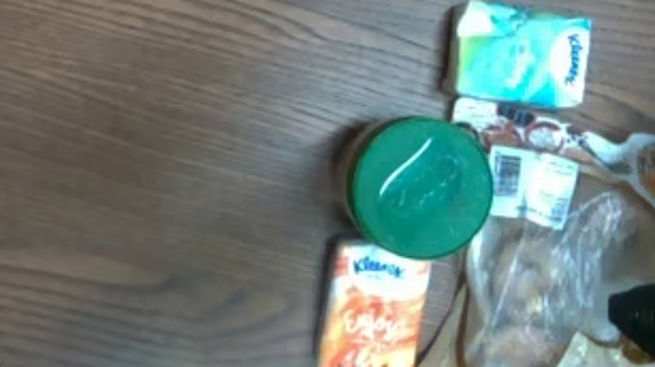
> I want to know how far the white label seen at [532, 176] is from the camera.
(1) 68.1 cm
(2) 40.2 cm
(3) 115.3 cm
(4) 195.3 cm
(2) 40.2 cm
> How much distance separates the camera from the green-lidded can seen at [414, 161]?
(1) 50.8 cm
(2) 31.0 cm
(2) 31.0 cm
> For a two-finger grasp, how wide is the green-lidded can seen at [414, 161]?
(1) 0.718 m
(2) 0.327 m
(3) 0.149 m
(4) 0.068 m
(4) 0.068 m
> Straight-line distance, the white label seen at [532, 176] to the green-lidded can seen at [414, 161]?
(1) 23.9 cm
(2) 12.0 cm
(2) 12.0 cm
